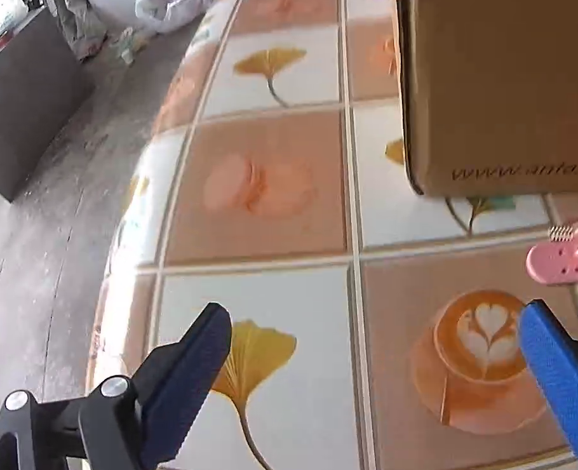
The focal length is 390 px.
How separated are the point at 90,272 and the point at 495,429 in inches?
36.93

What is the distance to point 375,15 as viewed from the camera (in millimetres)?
274

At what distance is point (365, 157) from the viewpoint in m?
0.20

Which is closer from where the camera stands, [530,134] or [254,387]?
[530,134]

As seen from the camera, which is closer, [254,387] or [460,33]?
[460,33]

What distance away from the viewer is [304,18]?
0.29 metres

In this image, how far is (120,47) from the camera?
1.36 m

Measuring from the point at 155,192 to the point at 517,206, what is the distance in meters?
0.20

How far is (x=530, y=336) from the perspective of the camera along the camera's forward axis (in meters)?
0.09

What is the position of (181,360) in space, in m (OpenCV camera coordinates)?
(-0.027, 0.030, 0.090)

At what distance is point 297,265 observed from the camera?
0.599 ft

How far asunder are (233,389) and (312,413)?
0.04 meters

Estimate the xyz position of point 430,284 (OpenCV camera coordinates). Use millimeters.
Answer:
(61, 22, 161)

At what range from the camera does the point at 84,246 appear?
3.009ft

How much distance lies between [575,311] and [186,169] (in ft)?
0.73

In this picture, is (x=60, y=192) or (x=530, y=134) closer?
(x=530, y=134)

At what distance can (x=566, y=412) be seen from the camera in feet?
0.21

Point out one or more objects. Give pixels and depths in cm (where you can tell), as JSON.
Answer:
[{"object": "dark cabinet", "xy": [6, 104]}, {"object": "tiled tablecloth", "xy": [272, 193], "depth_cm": 20.6}]
